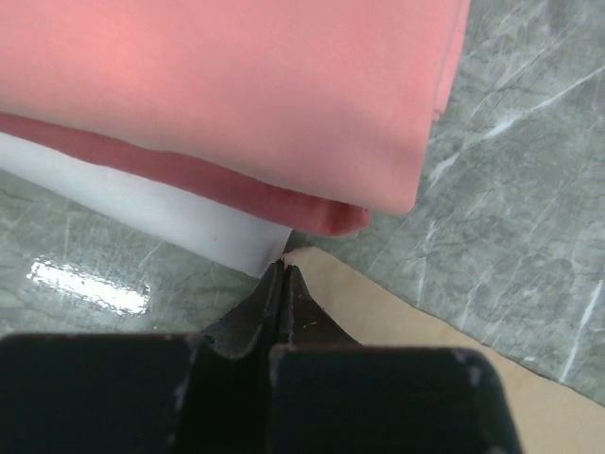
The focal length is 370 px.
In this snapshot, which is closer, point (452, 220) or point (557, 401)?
point (452, 220)

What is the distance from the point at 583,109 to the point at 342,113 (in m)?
0.191

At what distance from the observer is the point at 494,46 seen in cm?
18.8

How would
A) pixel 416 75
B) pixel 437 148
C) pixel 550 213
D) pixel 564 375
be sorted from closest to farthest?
pixel 416 75, pixel 437 148, pixel 550 213, pixel 564 375

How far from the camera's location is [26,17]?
0.220 ft

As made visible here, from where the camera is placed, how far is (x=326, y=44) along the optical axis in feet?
0.291

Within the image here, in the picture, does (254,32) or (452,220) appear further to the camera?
(452,220)

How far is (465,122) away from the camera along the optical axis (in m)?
0.190

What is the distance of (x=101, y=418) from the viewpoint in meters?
0.030

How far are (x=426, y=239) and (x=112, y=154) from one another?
0.152 m

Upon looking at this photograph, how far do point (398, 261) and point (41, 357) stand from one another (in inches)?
7.01

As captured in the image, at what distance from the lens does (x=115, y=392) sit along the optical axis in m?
0.031

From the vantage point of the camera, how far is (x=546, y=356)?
231 mm

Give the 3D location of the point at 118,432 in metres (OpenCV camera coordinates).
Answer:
(-0.014, 0.016, 0.029)

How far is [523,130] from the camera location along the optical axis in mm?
200

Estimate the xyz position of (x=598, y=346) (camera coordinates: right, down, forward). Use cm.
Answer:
(19.6, 7.7, 24.1)

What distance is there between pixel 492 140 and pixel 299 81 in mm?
150
